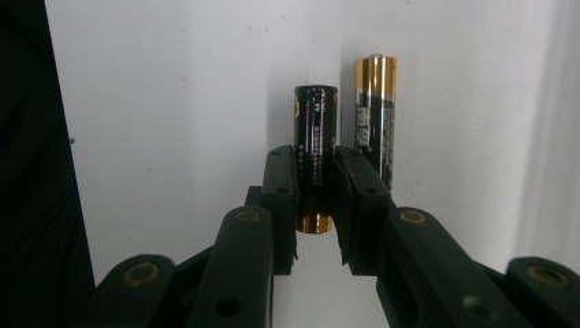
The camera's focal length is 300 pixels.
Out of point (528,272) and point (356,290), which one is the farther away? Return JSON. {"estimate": "point (356,290)"}
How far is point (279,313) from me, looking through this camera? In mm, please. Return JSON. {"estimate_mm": 133}
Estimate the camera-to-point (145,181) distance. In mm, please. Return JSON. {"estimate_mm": 117}
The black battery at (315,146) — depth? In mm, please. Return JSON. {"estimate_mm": 90}
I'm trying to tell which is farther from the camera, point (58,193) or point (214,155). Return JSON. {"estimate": "point (58,193)"}
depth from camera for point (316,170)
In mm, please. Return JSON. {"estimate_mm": 91}
